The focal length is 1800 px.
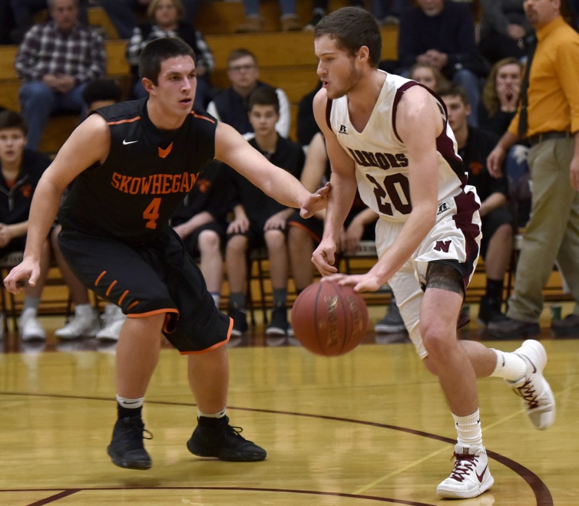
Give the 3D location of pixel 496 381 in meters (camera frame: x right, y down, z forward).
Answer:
(1.26, 0.78, 10.91)

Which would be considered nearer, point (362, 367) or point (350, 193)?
point (350, 193)

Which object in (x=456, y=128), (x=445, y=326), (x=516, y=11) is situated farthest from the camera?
(x=516, y=11)

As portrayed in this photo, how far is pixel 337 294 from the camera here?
6551 millimetres

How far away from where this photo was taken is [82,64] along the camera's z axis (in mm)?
19281

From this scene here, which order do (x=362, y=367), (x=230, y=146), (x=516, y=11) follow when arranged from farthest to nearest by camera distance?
(x=516, y=11) → (x=362, y=367) → (x=230, y=146)

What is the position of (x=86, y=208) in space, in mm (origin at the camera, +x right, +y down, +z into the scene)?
(-883, -195, 7824)

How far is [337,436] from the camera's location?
8578mm

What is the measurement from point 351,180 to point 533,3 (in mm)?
5555

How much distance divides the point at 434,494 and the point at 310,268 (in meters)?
8.19

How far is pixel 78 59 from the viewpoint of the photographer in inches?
757

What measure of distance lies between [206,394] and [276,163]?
7.38 m

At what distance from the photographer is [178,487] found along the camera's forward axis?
713 centimetres

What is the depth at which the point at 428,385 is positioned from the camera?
10734 millimetres

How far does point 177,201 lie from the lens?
7910 millimetres

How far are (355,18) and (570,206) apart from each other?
6775 millimetres

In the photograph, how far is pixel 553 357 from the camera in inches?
467

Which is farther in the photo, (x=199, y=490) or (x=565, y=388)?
(x=565, y=388)

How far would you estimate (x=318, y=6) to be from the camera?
21281 mm

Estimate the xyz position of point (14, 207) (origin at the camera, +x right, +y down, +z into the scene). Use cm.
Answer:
(-236, -39, 1545)

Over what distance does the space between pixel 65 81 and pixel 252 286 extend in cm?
325

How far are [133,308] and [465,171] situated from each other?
1.48 m
